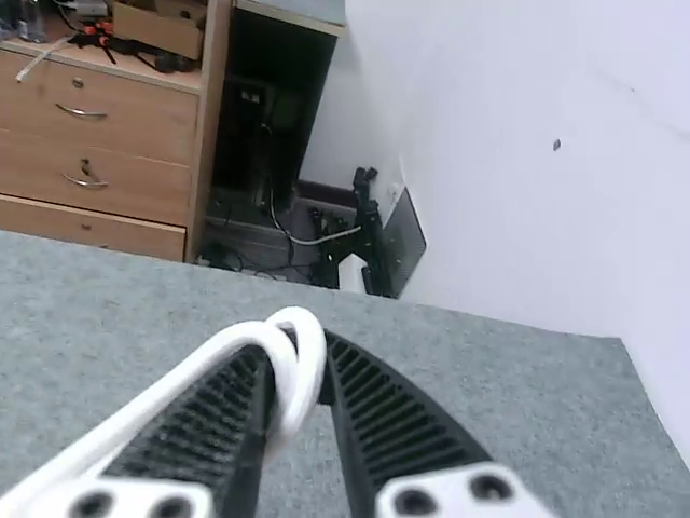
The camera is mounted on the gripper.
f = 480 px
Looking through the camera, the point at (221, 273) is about 0.487 m away.
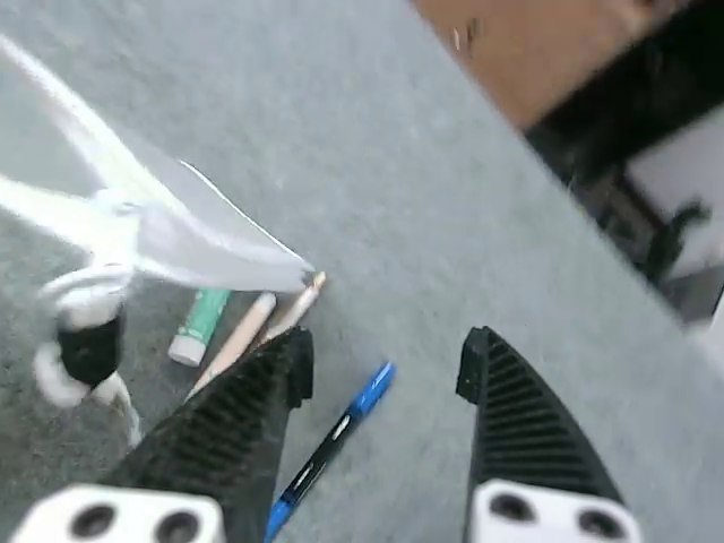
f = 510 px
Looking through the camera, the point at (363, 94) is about 0.449 m away.
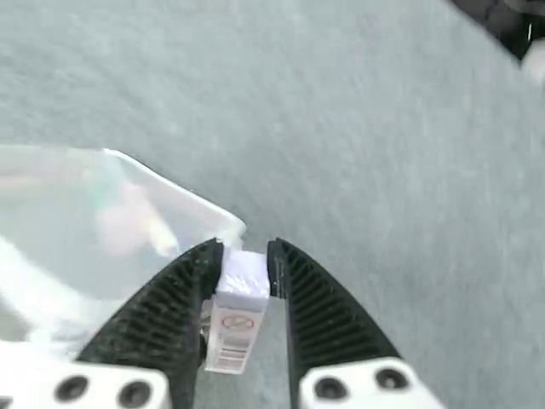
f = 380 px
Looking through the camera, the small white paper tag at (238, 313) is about 0.127 m away.
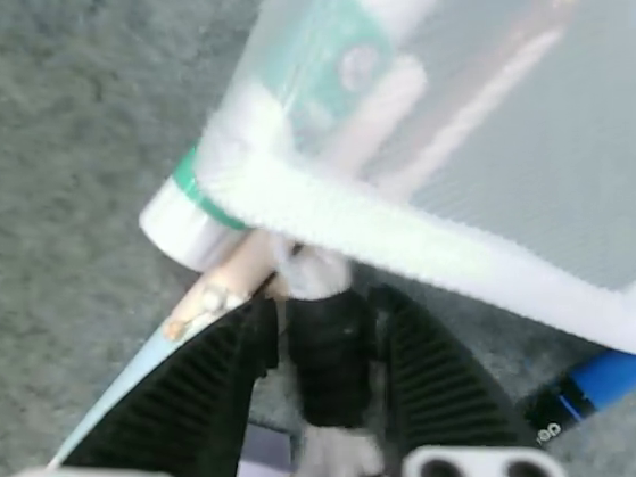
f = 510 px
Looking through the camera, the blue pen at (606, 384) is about 0.127 m away.
